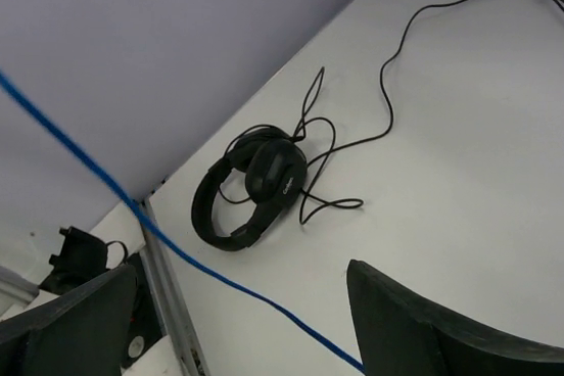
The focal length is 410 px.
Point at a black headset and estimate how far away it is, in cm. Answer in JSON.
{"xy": [266, 153], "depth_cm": 48.5}
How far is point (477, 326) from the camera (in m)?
0.086
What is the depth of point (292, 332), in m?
0.414
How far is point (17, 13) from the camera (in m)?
0.610
